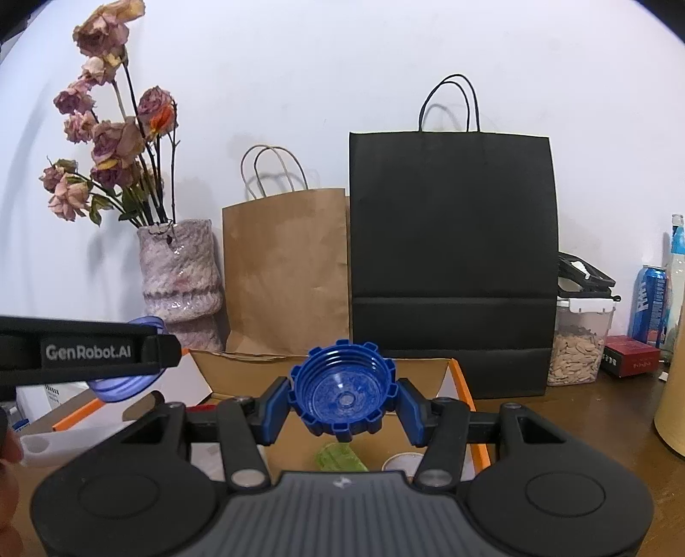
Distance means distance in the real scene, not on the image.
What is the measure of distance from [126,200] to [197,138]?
0.575 ft

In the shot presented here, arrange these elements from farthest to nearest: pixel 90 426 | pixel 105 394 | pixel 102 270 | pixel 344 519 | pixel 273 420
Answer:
pixel 102 270
pixel 90 426
pixel 105 394
pixel 273 420
pixel 344 519

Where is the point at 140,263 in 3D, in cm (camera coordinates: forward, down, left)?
(41.1, -7.0, 31.1)

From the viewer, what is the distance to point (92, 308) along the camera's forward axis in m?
0.62

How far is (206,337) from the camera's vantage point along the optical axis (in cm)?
46.4

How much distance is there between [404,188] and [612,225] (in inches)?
15.27

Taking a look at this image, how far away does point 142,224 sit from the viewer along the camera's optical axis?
410 millimetres

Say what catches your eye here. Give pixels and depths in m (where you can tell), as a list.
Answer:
- small white cup (402,465)
- red packet (629,355)
- blue can (649,300)
- dark blue notched cap (343,392): 0.139 m

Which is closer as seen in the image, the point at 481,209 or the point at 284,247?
the point at 481,209

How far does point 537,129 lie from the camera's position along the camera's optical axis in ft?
1.23

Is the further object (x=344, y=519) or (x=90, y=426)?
(x=90, y=426)

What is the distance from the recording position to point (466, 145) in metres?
0.32

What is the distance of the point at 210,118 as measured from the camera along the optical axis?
459mm

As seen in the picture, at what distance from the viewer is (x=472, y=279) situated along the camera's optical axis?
1.122ft

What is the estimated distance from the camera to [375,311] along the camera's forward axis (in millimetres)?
370

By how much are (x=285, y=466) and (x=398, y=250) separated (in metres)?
0.26

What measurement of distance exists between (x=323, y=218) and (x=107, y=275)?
547mm

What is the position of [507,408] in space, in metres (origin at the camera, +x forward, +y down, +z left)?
(0.085, 0.030, -0.050)
